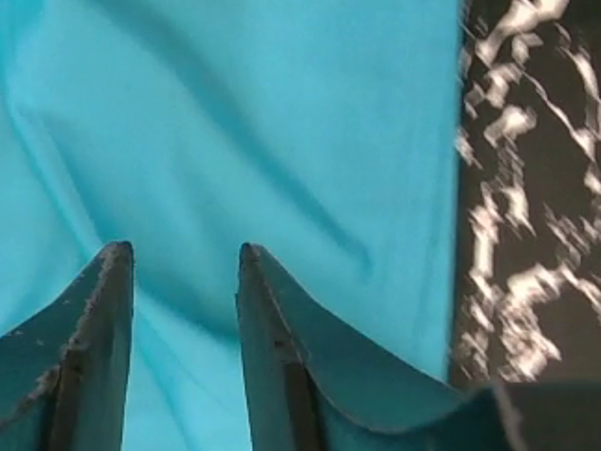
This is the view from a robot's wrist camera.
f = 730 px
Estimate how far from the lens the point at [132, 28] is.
About 30.0 centimeters.
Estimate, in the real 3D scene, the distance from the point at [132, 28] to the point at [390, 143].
Just about 12.7 centimeters.
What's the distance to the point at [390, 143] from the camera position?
About 34.0 centimeters.
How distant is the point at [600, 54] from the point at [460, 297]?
roughly 12.8 centimeters
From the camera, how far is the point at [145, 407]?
It's roughly 34.2 centimeters from the lens.
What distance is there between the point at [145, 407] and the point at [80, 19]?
My estimate is 18.0 centimeters.
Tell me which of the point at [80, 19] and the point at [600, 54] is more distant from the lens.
I'd go with the point at [600, 54].
